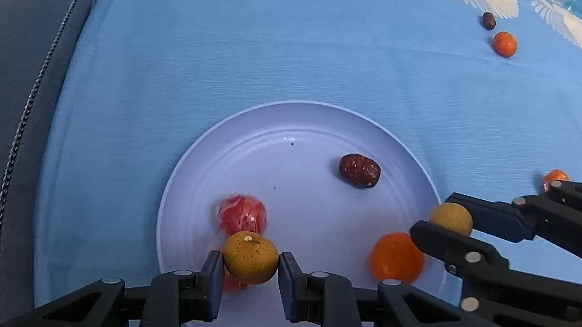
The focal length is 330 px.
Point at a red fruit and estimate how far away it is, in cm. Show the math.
Pixel: (241, 214)
Edge pixels: (216, 218), (266, 211)
Size in the image = sqrt((266 - 216)^2 + (218 - 211)^2) = 50 px
Real size: about 3.2 cm
Depth = focal length * real size / size in the image = 330 * 3.2 / 50 = 21.1 cm
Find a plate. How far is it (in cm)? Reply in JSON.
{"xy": [218, 158], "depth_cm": 23.2}
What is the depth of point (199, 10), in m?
0.328
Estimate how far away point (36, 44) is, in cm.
23.0
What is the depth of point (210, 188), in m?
0.225
